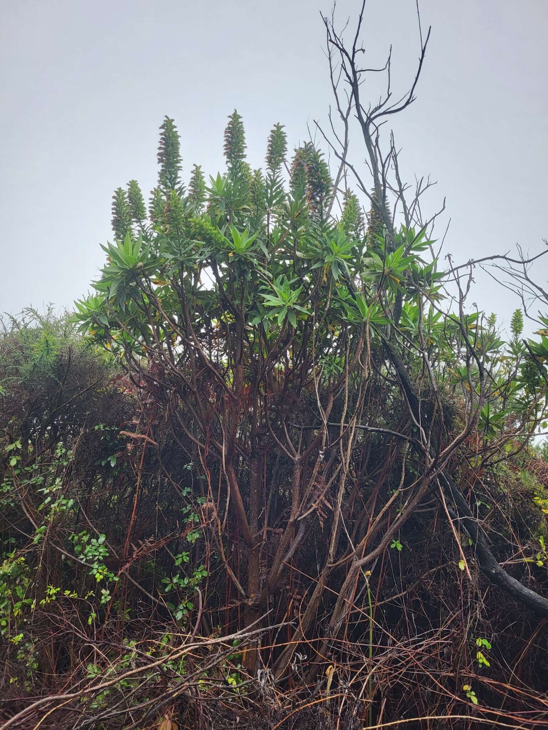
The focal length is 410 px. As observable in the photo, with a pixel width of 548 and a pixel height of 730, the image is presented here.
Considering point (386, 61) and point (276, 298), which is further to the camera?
point (386, 61)

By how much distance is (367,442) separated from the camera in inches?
116

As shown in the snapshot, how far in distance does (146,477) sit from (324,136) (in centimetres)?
295

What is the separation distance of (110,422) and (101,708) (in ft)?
6.50

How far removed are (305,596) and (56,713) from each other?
146 centimetres

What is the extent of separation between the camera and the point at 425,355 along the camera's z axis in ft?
8.13

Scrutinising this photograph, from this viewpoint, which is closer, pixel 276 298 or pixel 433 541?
pixel 276 298

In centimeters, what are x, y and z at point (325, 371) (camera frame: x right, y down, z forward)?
(37, 4, 292)

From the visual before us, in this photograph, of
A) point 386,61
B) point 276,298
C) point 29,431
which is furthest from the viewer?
point 29,431

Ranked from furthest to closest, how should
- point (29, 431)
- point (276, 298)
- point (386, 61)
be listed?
point (29, 431)
point (386, 61)
point (276, 298)

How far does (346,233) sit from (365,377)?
3.28 feet

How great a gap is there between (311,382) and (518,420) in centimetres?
194

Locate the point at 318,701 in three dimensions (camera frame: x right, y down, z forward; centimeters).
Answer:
(19, 144, 173)

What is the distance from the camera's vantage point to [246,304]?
2.59 m

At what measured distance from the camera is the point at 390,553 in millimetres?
2861

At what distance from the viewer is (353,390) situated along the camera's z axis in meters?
2.81

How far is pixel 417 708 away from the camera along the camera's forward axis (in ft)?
7.69

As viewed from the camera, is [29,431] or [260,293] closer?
[260,293]

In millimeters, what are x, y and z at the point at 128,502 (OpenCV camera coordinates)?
(-1164, 1104, 3254)

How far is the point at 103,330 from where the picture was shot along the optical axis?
2.88 metres

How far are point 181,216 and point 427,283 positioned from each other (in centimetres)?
173

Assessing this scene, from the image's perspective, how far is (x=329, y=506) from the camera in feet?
8.13

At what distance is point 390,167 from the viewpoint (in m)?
2.87
